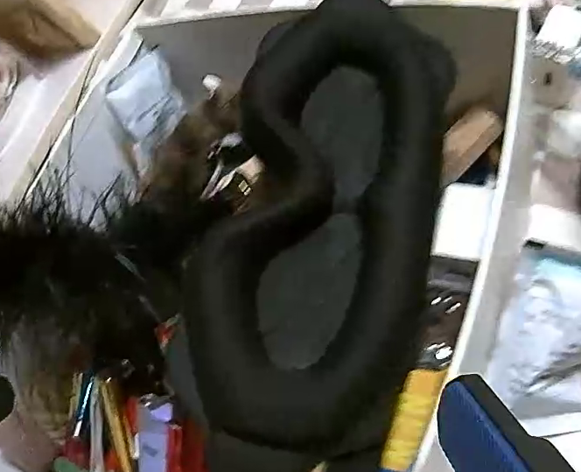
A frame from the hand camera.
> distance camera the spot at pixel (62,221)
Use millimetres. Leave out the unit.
233
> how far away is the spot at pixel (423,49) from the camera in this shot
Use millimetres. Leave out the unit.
228
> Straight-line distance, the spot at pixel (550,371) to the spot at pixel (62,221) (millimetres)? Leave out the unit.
233
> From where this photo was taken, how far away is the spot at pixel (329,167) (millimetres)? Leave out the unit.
216
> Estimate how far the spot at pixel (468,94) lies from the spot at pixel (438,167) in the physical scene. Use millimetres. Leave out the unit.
87
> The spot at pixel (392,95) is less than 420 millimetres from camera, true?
yes
